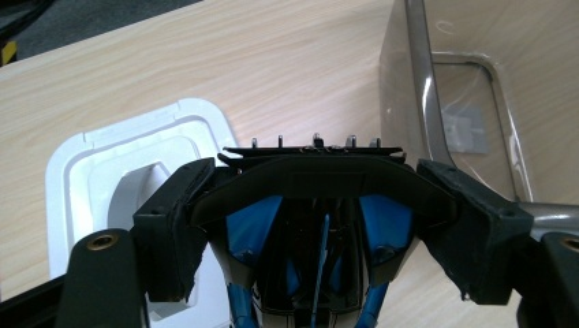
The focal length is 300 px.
Straight-line distance, the white moulded tray at 88,170 to the surface at 33,248? [cm] Tell me briefly.
Around 7.5 centimetres.

The surface at 337,63 and the white moulded tray at 88,170: which of them is farther from the lens? Tell me briefly.
It's the surface at 337,63.

i need the depth for the surface at 25,237
[cm] Tell me briefly.
The surface at 25,237 sits about 24.9 centimetres away.

So how far away from us is the surface at 495,116 in this picture? [cm] Tell me briefly.
About 28.7 centimetres from the camera.

what is distance of the surface at 221,209 to the camera
[cm] Tell me briefly.
Maybe 7.4 centimetres.

Estimate the camera's range to the surface at 33,248. [cm] Tell me briefly.
About 24.6 centimetres.

Depth to the surface at 545,249, please. [cm] Tell me briefly.
That's 6.0 centimetres.

